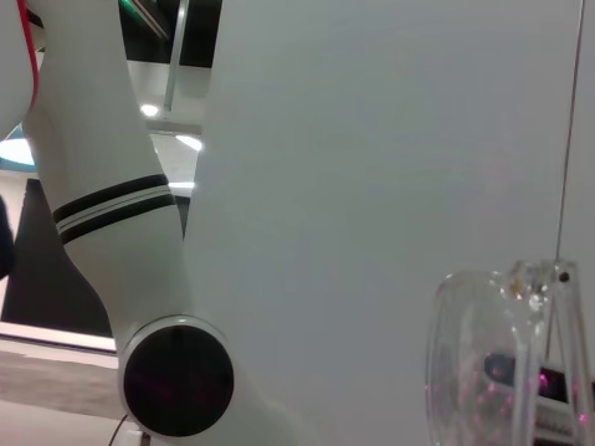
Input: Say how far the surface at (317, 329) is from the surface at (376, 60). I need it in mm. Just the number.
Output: 287
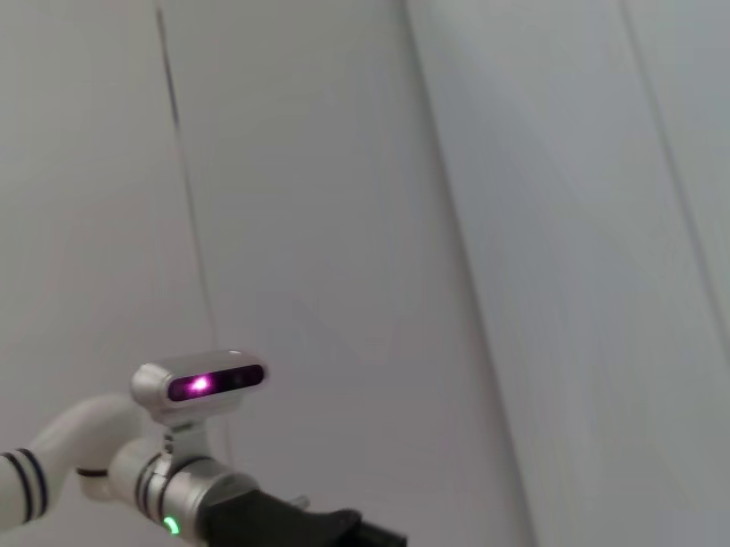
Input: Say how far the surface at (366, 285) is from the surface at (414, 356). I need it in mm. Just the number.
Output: 111
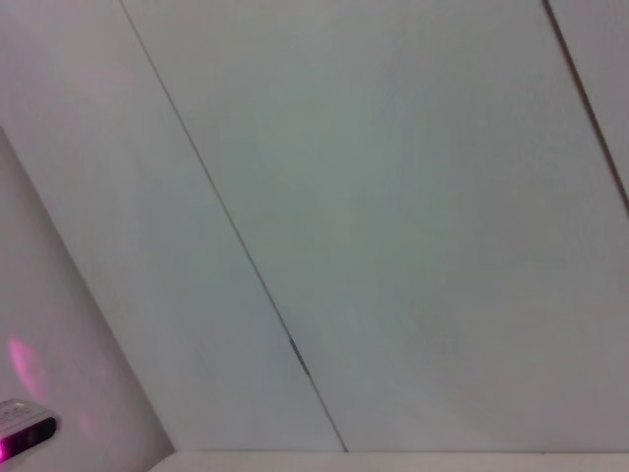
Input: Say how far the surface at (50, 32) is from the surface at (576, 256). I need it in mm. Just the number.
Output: 621
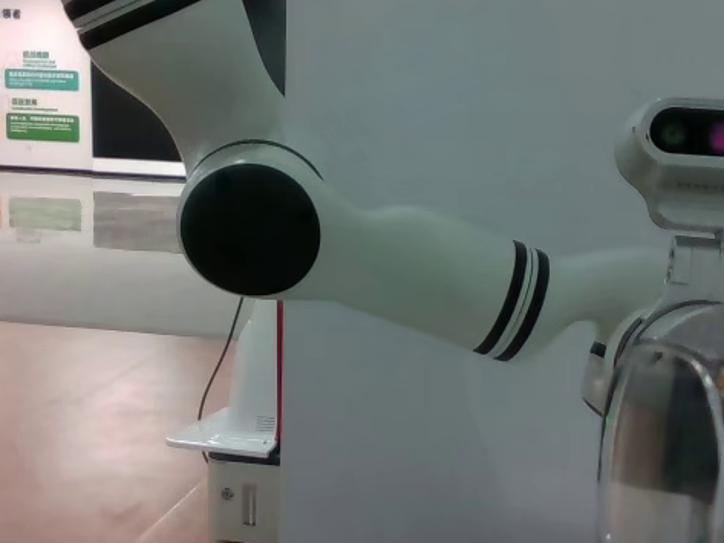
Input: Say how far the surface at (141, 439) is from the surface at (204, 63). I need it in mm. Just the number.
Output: 2288
